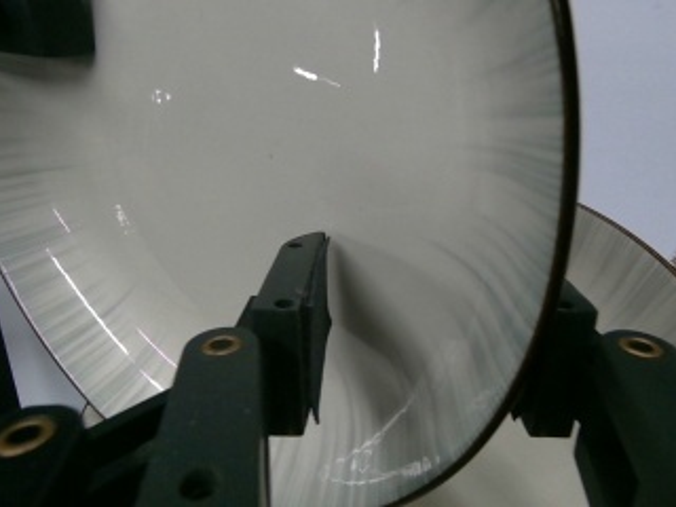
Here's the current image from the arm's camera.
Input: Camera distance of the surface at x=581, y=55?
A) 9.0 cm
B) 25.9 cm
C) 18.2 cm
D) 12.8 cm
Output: B
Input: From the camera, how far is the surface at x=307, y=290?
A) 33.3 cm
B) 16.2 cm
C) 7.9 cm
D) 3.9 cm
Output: C
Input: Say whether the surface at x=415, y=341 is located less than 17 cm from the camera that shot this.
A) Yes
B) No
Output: A
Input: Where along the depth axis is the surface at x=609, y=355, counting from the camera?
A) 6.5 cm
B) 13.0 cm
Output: A
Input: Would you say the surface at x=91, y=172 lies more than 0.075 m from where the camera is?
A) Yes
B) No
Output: A
